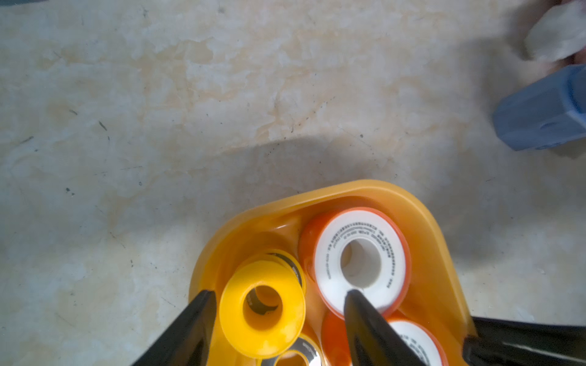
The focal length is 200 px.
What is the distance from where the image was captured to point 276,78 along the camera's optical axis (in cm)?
21.6

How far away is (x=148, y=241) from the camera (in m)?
0.182

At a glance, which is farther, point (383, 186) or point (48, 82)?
point (48, 82)

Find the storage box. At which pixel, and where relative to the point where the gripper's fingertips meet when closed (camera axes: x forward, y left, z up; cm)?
(421,222), offset (4.1, -9.2, 2.6)

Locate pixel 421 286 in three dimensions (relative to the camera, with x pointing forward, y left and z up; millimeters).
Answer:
(149, -100, -71)

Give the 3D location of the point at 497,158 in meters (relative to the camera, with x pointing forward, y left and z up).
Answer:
(0.222, -0.232, 0.026)

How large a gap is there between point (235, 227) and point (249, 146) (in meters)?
0.097

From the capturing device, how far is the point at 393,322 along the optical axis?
0.134 meters

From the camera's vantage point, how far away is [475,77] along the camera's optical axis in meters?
0.236

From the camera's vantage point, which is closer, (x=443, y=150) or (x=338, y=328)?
(x=338, y=328)

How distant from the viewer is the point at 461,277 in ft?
0.651

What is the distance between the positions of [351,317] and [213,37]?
0.260m

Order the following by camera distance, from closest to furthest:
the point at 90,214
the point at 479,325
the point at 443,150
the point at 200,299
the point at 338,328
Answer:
1. the point at 200,299
2. the point at 479,325
3. the point at 338,328
4. the point at 90,214
5. the point at 443,150

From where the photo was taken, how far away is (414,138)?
218 mm

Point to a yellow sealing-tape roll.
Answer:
[231, 316]

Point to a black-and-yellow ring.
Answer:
(294, 269)

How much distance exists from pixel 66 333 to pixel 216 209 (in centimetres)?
15.0

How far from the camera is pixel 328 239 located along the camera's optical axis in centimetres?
14.1

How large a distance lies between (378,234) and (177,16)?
0.280 metres

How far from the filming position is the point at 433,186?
211 millimetres
